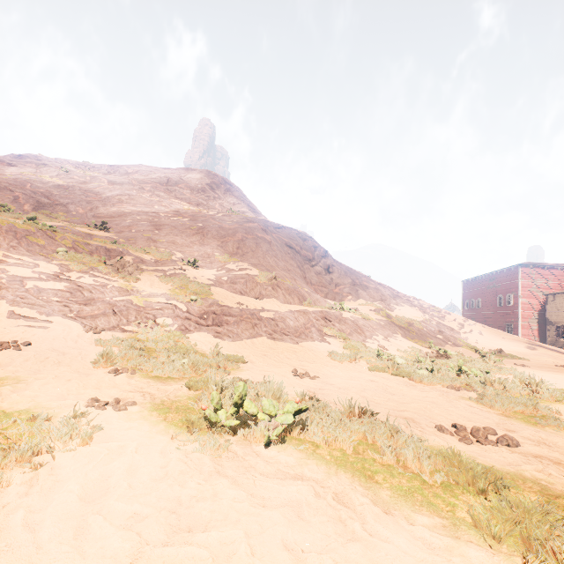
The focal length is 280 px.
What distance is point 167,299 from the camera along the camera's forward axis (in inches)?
367

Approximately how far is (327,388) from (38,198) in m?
23.6

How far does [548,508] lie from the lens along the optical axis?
1891mm

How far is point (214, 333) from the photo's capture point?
28.5 feet

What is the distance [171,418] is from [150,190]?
2962cm

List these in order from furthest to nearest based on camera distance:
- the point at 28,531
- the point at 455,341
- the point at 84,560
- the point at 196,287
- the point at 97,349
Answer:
1. the point at 455,341
2. the point at 196,287
3. the point at 97,349
4. the point at 28,531
5. the point at 84,560

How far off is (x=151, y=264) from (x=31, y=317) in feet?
20.9

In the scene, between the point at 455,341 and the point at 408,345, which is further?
the point at 455,341

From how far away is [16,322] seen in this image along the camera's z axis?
6336 millimetres

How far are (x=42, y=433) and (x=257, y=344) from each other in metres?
6.43

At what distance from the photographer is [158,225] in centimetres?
1880

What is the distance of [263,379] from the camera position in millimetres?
5512

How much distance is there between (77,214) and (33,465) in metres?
21.8

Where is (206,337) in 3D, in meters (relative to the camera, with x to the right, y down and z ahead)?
(-2.24, 1.66, 8.38)

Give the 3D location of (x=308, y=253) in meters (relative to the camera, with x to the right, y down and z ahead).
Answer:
(2.49, -2.65, 26.12)

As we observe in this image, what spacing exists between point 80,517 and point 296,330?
9248 mm

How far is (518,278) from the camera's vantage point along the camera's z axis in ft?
121

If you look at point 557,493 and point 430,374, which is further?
point 430,374

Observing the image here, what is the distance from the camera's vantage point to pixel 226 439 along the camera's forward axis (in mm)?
2814

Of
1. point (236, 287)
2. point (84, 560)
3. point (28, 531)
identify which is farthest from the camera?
point (236, 287)

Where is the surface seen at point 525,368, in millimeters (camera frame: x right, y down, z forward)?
(10706, 3814, 12391)

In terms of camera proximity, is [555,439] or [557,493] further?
[555,439]

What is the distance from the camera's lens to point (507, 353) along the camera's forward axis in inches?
755
